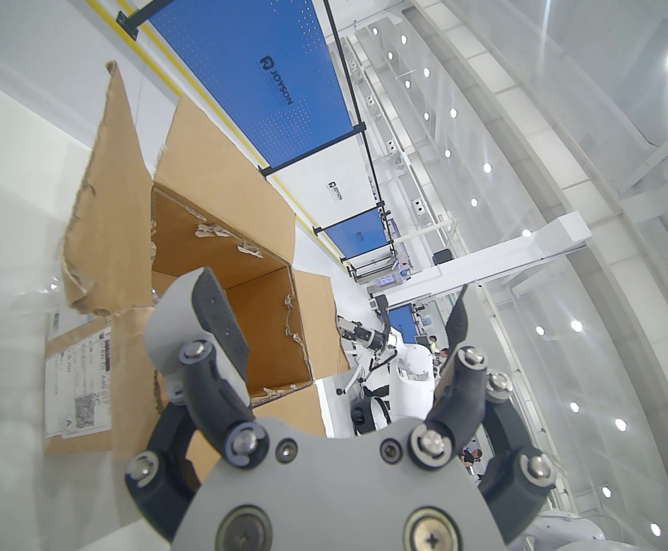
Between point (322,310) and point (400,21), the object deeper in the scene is point (400,21).
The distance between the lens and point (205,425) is 6.7 centimetres.
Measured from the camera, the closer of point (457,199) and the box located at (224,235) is the box located at (224,235).
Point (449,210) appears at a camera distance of 663.0 centimetres.
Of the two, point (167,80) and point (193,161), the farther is point (167,80).
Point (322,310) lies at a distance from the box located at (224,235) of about 28.5 centimetres.
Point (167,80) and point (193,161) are 189.2 centimetres apart.
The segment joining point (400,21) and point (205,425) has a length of 955.2 centimetres.
